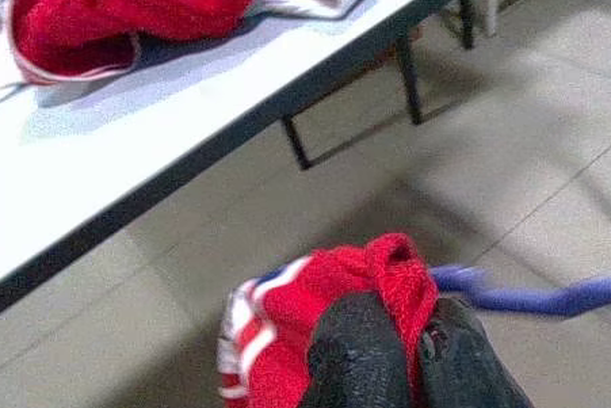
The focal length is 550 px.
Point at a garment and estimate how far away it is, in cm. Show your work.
Pixel: (83, 4)
Edges: (8, 16), (240, 16)
Apparent size = 240 − 8 = 232 px
Real size ≈ 13.6 cm
Depth = focal length × real size ÷ apparent size = 550 × 13.6 ÷ 232 = 32.2 cm
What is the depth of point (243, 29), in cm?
33.3
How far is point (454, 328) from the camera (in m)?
0.075
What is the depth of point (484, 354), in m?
0.071
